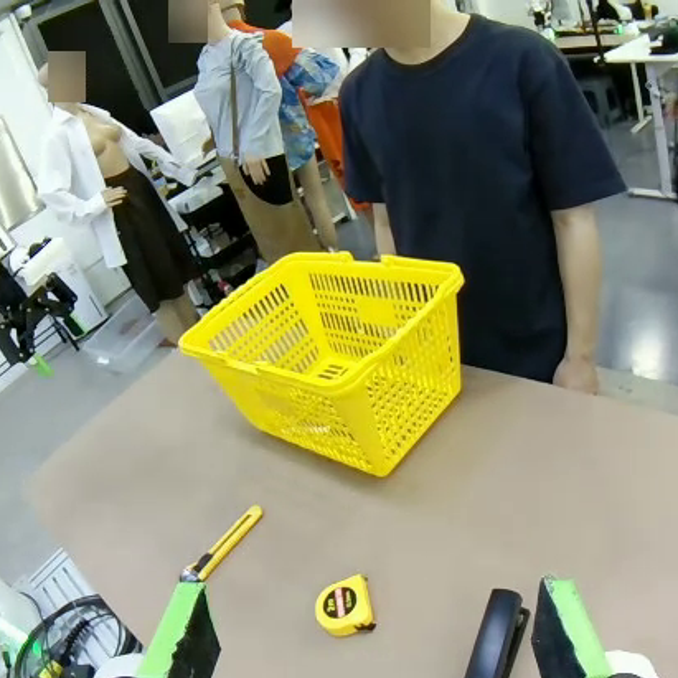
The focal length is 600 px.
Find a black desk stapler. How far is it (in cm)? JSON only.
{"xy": [505, 619], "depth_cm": 51.0}
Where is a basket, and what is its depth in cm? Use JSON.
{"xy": [332, 347], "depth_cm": 99.4}
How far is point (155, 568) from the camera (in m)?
0.768
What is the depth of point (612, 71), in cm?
402.4
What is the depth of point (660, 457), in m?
0.643
